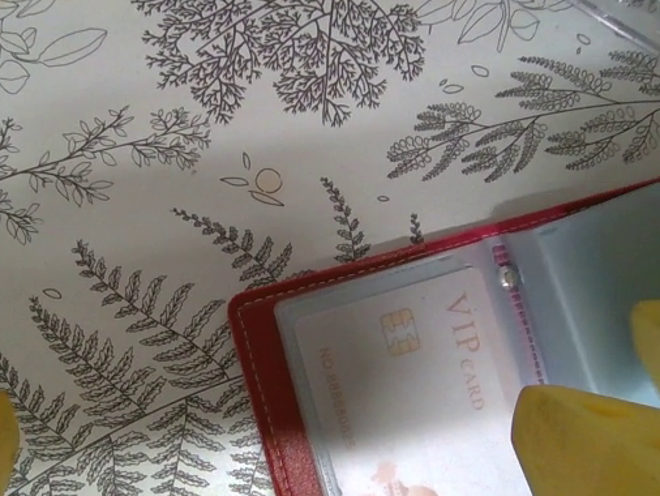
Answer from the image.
I need the distance between the fingertips and the card holder at (x=286, y=422). Use cm.
Answer: Around 4.8 cm
By how much should the gripper move forward to bring its tips level with the pale VIP credit card at (x=423, y=368), in cm?
Answer: Around 3.8 cm
Where does the pale VIP credit card at (x=423, y=368) sit, left or right, with respect to the gripper?
Answer: Right
